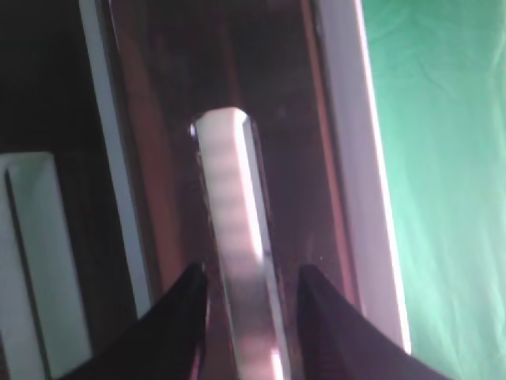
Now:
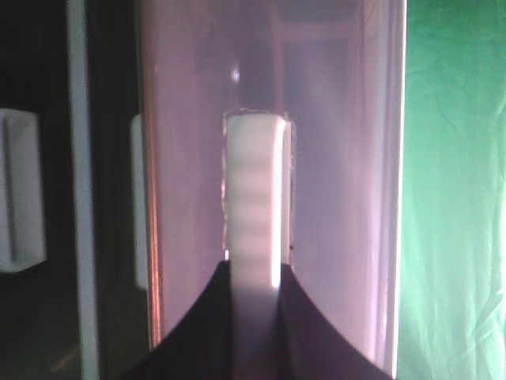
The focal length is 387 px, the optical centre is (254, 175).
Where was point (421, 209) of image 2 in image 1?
[420, 194]
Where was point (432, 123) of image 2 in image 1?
[416, 90]
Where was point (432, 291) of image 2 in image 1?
[448, 289]
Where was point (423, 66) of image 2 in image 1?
[395, 21]
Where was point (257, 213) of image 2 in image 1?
moved
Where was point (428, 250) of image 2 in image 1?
[436, 241]
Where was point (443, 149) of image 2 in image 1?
[435, 118]
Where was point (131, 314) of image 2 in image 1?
out of view
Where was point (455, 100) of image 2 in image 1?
[440, 56]
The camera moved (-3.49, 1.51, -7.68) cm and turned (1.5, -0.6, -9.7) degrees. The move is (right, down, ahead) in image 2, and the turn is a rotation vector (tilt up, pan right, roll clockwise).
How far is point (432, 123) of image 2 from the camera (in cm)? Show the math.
Match in image 1: (416, 90)
Lens distortion: small
Corrected for the turn = (416, 90) rotated by (-1.5, 0.6, 9.7) degrees = (431, 129)
Disparity in y = 129 - 123 = 6 px, too small to triangulate
Estimated depth ≈ 42.2 cm
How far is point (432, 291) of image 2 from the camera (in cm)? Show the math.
Match in image 1: (448, 289)
Lens distortion: small
Corrected for the turn = (448, 289) rotated by (-1.5, 0.6, 9.7) degrees = (432, 333)
Disparity in y = 333 - 291 = 42 px
Pixels from centre = 333 - 175 = 158 px
Depth = (focal length × move down - pixels from centre × move ahead) / disparity = (387 × 1.51 - 158 × (-7.68)) / 42 = (584.37 - (-1213.44)) / 42 = 1797.81 / 42 = 42.8 cm
